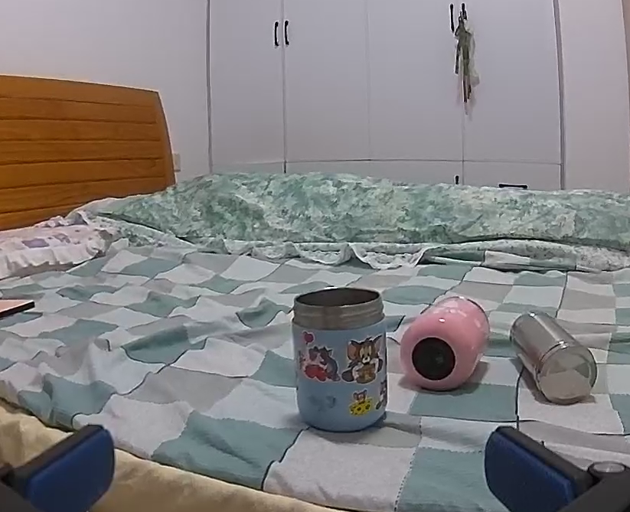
The spot at pixel (478, 177) lies at roughly 2.35 m from the camera.
The actual distance between the spot at pixel (416, 14) and the spot at pixel (488, 378) is close to 2.16 m.
Depth comparison of the spot at pixel (488, 378) and the spot at pixel (562, 157): the farther is the spot at pixel (562, 157).
As the crow flies, the spot at pixel (562, 157) to the spot at pixel (6, 52) is 2.19 m.
